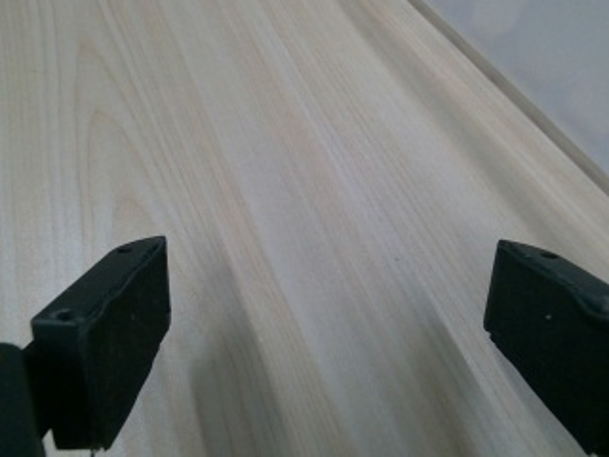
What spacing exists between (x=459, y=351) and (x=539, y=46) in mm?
98

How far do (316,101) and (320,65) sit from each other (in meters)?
0.020

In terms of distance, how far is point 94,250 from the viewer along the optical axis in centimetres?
12.7

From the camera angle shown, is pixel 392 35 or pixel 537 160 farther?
pixel 392 35

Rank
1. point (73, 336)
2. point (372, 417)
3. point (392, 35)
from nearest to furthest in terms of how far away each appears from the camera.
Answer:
point (73, 336), point (372, 417), point (392, 35)

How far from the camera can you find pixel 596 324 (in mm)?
67

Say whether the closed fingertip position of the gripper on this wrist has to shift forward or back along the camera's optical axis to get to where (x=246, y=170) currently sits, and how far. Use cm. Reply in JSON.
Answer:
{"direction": "forward", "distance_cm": 2.9}

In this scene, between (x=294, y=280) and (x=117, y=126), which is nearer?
(x=294, y=280)

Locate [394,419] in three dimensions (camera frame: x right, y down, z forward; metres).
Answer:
(0.023, 0.049, 0.106)

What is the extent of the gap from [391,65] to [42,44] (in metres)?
0.148

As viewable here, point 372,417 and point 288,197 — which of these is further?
point 288,197

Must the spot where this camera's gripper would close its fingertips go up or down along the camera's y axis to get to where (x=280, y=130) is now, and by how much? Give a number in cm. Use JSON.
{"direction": "up", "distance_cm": 4.2}

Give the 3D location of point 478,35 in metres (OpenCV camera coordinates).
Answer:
(0.065, -0.072, 0.156)

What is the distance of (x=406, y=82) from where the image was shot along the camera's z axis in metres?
0.162

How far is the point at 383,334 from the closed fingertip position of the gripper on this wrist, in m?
0.029

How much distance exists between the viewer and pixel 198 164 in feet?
0.469

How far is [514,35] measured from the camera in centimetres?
13.9

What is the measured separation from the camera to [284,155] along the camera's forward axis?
145 mm

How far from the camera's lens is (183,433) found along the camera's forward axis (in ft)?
0.339

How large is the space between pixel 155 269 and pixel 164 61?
11.8cm

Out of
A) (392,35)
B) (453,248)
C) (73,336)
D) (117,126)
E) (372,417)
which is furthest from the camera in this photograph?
(392,35)

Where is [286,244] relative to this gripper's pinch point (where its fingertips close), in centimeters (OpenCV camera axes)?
(-1.0, -0.1, 1.6)

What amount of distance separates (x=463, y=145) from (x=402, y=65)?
44 mm

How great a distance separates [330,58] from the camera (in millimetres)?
168

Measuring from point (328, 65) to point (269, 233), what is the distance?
0.258 feet

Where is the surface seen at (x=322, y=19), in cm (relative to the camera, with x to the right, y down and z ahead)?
(0.8, -9.1, 18.0)

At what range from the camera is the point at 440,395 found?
0.357 ft
